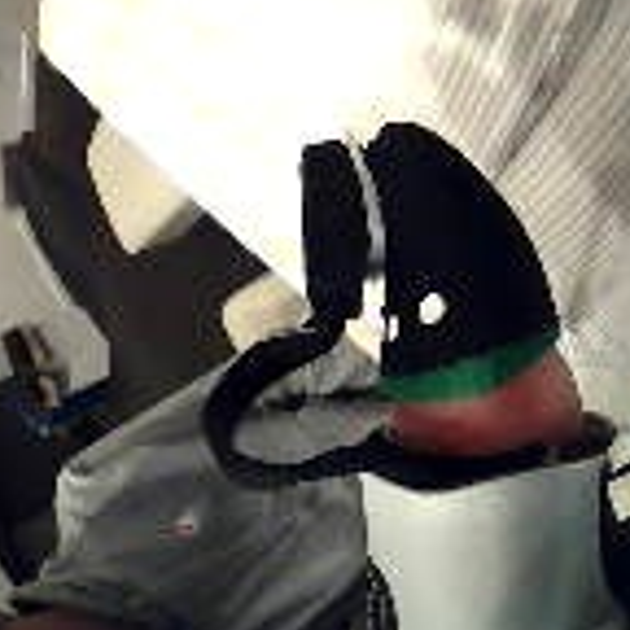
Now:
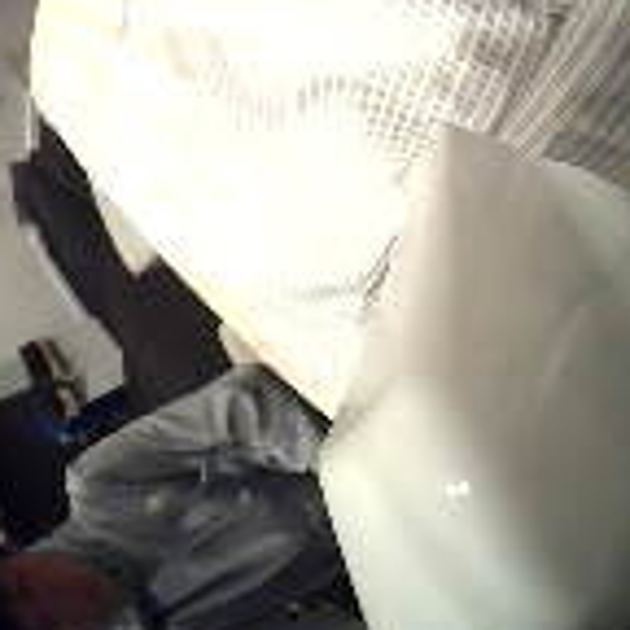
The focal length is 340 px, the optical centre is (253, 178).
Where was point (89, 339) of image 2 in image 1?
[74, 327]
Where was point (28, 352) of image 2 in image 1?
[10, 338]
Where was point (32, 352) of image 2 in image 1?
[15, 338]
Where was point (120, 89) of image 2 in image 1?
[155, 5]
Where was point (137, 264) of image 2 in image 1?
[136, 239]
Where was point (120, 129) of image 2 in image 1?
[149, 49]
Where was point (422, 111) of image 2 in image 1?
out of view
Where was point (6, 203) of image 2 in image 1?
out of view
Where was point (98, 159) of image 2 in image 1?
[116, 92]
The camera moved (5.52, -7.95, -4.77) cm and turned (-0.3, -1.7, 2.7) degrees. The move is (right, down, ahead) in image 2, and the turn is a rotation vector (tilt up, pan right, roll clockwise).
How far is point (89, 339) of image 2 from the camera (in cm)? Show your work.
In image 1: (74, 327)
Lens distortion: too large to triangulate
Depth ≈ 234.3 cm
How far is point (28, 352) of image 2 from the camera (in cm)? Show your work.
In image 1: (10, 338)
Lens distortion: too large to triangulate
Depth ≈ 207.2 cm
